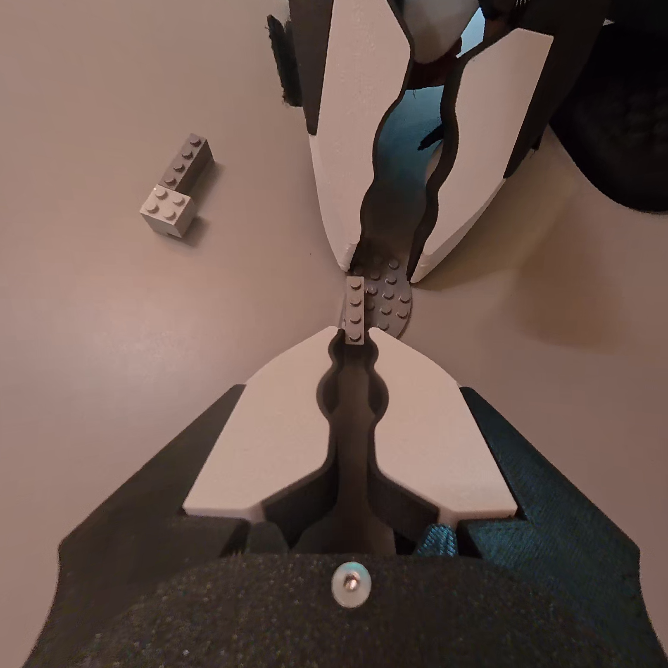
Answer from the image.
- distance camera to the surface at x=373, y=160: 5.0 in.
- spatial distance the surface at x=373, y=160 to the surface at x=632, y=540: 7.6 in.
- range to the surface at x=59, y=117: 7.2 in.
- depth offset the surface at x=584, y=294 relative to the surface at x=632, y=540: 1.5 in.
- proximity winner the surface at x=488, y=220 vs the surface at x=154, y=370: The surface at x=154, y=370.
- depth of the surface at x=623, y=31: 8.1 in.
- point-to-point distance the surface at x=154, y=370–the surface at x=59, y=117: 5.6 in.
